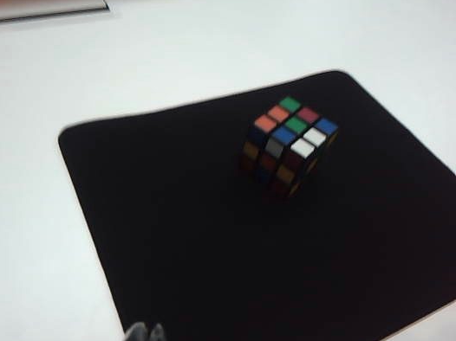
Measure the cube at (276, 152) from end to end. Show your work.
Real span ≈ 8.0 cm
Endpoints: (256, 180), (310, 108)
Span in the image = sqrt((310 - 256)^2 + (180 - 108)^2) = 90 px
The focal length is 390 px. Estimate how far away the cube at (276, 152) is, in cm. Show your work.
Distance from the camera = focal length * real span / span in the image = 390 * 8.0 / 90 = 34.7 cm
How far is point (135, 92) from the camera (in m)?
0.44
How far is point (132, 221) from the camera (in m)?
0.33
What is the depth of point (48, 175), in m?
0.35
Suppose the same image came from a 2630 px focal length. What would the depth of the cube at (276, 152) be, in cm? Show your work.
Distance from the camera = focal length * real span / span in the image = 2630 * 8.0 / 90 = 233.8 cm
